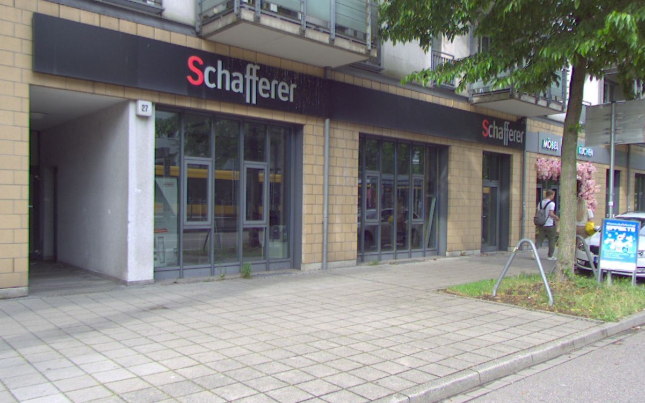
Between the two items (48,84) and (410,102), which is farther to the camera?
(410,102)

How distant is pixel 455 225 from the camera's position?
586 inches

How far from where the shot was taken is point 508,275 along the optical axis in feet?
35.6

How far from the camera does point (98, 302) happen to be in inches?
285

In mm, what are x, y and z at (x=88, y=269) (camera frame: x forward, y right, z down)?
(9882, -4442, 1236)

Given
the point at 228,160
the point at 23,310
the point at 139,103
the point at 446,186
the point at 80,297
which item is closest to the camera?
the point at 23,310

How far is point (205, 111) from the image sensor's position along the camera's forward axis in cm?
989

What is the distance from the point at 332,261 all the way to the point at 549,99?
850 cm

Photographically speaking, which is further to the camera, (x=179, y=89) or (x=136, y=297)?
(x=179, y=89)

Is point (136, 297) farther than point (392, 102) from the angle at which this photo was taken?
No

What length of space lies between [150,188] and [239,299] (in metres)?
3.80

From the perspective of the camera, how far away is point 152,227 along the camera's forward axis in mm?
10425

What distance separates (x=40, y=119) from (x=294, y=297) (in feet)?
22.4

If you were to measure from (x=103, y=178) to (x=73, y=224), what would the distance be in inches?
72.5

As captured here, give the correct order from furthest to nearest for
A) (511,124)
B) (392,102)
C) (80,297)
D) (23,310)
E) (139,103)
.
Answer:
1. (511,124)
2. (392,102)
3. (139,103)
4. (80,297)
5. (23,310)

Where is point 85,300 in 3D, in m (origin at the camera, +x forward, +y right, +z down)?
(7.34, -3.34, 1.34)

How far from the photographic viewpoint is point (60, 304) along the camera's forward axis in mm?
7002

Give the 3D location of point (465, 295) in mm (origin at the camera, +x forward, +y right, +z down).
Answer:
(8622, 2281, 1446)

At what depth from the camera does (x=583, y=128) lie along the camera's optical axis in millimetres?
9258

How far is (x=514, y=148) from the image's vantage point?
1697cm

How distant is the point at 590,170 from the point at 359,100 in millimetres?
12881

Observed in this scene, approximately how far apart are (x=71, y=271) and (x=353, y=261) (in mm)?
5912

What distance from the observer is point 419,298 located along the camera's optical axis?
26.9ft
